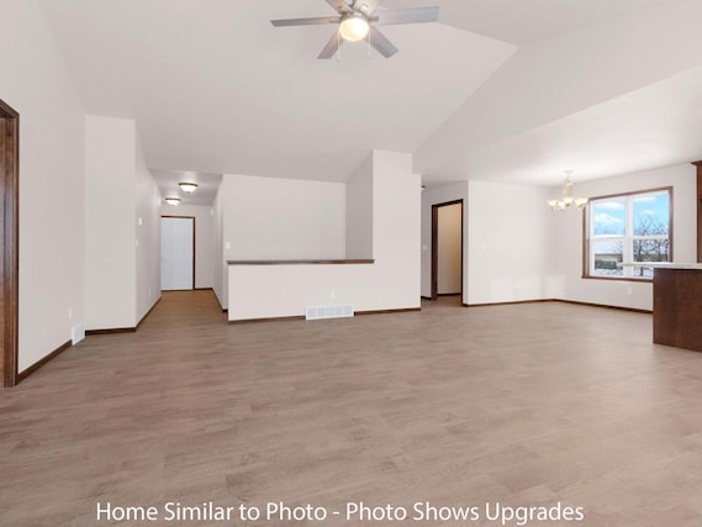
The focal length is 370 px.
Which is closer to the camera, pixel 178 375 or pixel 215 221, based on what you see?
pixel 178 375

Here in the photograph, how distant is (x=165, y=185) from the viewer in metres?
8.05

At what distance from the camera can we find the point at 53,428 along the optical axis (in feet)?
7.18

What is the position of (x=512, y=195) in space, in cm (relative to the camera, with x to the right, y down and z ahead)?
(345, -144, 777)

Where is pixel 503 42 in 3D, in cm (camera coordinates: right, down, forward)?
(180, -259, 428)

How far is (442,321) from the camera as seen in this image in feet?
18.5

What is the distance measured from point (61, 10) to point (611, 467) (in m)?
5.42

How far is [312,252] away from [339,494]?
6085mm

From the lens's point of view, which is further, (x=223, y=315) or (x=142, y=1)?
(x=223, y=315)

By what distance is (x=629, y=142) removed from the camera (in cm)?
482

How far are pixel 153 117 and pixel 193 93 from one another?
0.77 m

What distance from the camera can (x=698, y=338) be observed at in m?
3.82

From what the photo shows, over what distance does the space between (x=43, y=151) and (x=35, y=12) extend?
117 cm

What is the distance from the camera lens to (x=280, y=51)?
4160 mm

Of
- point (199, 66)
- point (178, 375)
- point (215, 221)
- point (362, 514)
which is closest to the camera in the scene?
point (362, 514)

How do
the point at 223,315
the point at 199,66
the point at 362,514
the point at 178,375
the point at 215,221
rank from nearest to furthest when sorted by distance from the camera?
the point at 362,514 < the point at 178,375 < the point at 199,66 < the point at 223,315 < the point at 215,221

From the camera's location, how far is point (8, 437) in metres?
2.08

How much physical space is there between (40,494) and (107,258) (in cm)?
389

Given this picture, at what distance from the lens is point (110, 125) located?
16.1 ft

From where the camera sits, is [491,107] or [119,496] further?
[491,107]

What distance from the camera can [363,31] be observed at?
289 cm

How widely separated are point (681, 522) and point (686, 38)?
11.8 feet

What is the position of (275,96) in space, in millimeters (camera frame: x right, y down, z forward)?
(-991, -2204, 4899)
